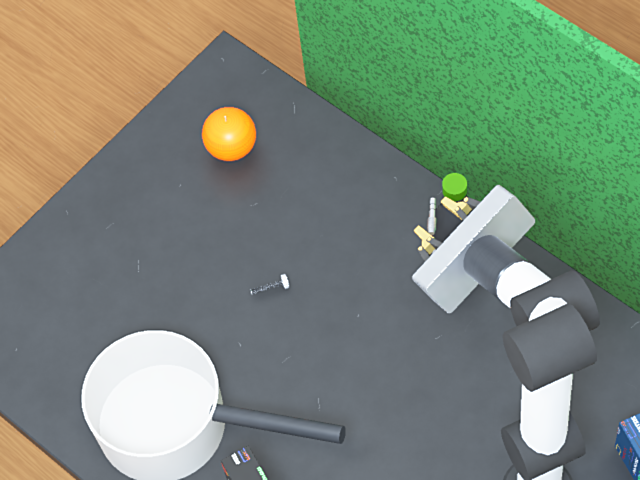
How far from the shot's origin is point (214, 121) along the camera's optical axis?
2412mm

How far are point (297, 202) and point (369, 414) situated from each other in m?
0.330

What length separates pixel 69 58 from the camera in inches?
140.63

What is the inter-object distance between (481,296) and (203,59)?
0.549 meters

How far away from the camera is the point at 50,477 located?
3.137m

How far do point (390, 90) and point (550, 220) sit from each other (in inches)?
12.41

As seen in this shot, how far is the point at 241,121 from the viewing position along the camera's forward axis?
2412 millimetres

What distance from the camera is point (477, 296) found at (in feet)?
7.642

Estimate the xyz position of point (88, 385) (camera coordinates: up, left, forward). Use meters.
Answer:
(-0.182, 0.289, 2.213)

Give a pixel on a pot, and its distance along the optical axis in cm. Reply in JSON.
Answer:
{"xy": [169, 408], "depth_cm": 227.9}

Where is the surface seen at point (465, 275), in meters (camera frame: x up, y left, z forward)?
(-0.040, -0.165, 2.011)

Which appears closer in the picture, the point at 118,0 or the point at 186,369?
the point at 186,369

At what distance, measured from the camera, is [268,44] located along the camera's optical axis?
11.659ft

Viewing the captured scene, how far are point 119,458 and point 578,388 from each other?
587 millimetres

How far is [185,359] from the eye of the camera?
7.478 ft

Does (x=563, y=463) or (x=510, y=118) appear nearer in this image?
(x=563, y=463)

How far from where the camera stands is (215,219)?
2.414m

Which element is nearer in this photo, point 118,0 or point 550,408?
point 550,408
